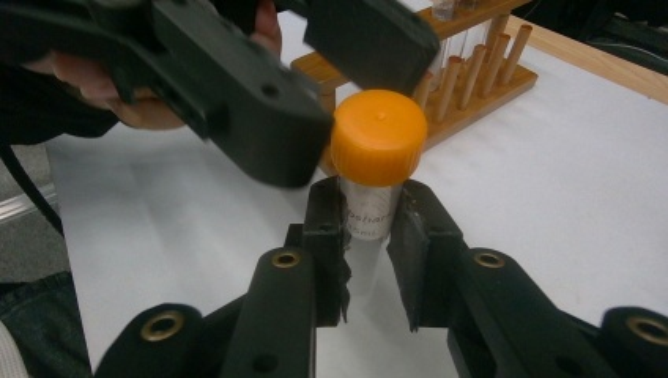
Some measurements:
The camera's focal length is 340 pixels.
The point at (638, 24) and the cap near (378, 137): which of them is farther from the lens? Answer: point at (638, 24)
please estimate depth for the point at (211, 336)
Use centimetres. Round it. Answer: 6
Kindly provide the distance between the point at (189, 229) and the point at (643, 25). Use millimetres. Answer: 2254
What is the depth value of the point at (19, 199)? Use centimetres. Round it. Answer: 114
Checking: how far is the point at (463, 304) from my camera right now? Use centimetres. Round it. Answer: 7
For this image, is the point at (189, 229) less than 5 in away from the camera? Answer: nope
